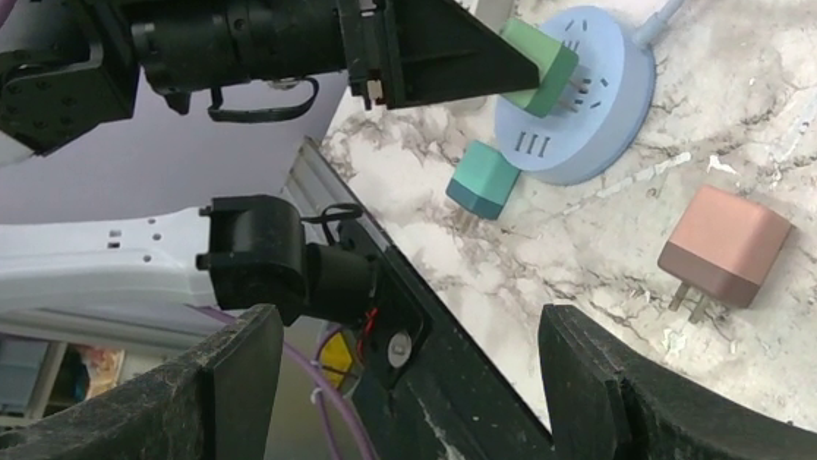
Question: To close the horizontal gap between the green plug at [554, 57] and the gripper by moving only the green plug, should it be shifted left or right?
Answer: left

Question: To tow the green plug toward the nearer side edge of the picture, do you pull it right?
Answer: yes

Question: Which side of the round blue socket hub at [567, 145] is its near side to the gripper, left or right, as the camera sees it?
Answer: left

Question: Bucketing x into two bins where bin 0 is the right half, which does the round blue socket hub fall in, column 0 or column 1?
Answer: column 0

